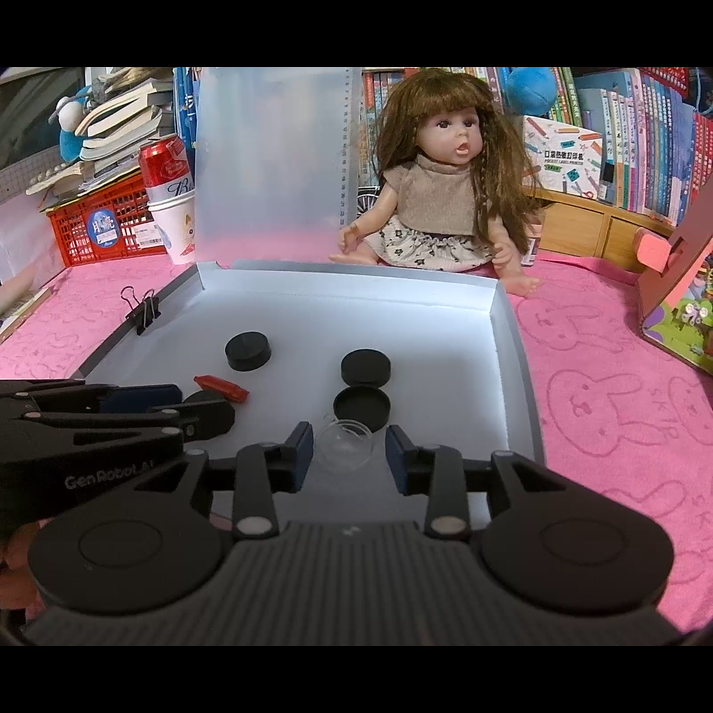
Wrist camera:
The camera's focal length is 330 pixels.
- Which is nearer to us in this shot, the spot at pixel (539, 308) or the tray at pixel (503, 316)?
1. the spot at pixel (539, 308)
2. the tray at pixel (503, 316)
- 2
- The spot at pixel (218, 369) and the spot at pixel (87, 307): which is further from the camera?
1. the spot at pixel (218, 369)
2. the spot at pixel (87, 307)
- 2
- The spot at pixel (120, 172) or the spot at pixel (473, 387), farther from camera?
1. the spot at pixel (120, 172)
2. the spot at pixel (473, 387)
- 1
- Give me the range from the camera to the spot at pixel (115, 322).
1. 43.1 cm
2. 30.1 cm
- 2
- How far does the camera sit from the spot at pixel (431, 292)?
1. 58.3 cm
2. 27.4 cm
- 2
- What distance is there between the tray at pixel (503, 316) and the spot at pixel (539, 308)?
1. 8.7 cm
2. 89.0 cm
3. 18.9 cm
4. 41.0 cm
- 1
